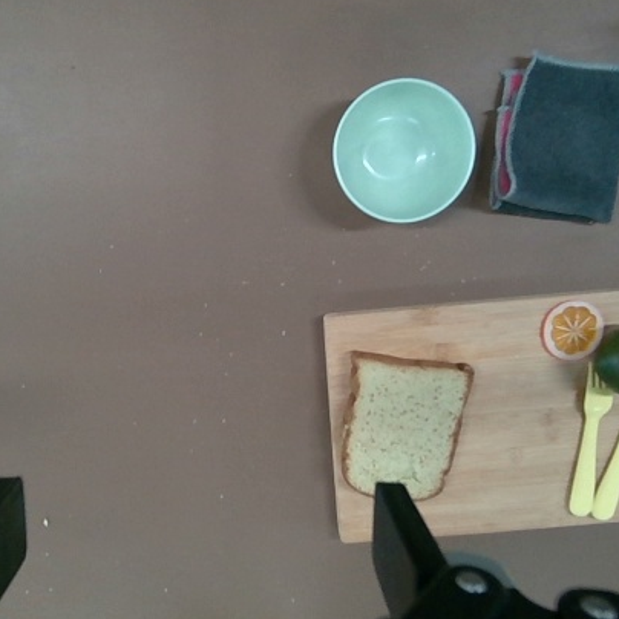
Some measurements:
Say the move that gets the fingers lined up with the blue bowl near column 405, row 138. Measure in centimetres. Roughly is fine. -> Right 16 cm and up 14 cm
Advance the TCP 20 cm along its approach direction: would it remain short of the bread near column 405, row 408? -> Yes
Looking at the image, is the bread near column 405, row 408 situated on the gripper's left or right? -> Right
In the direction the fingers point, how far is the blue bowl near column 405, row 138 ahead of the jaws? Measure in centimetres. Roughly is fine. -> 39 cm
